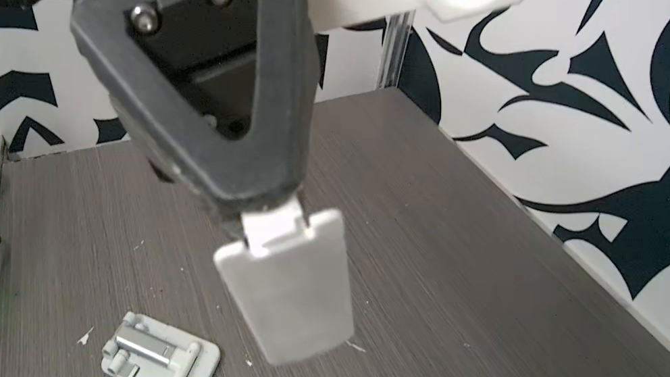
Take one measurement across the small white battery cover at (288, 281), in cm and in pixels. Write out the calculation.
True size ≈ 2.4 cm
Endpoints: (234, 300), (347, 261)
Apparent size = √((347 − 234)² + (300 − 261)²) = 120 px
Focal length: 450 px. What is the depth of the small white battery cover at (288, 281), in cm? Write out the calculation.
Distance = focal length × true size ÷ apparent size = 450 × 2.4 ÷ 120 = 9.0 cm
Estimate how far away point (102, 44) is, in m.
0.117
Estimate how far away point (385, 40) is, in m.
0.916
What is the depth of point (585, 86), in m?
0.591
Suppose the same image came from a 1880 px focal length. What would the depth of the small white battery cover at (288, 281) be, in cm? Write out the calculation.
Distance = focal length × true size ÷ apparent size = 1880 × 2.4 ÷ 120 = 37.6 cm
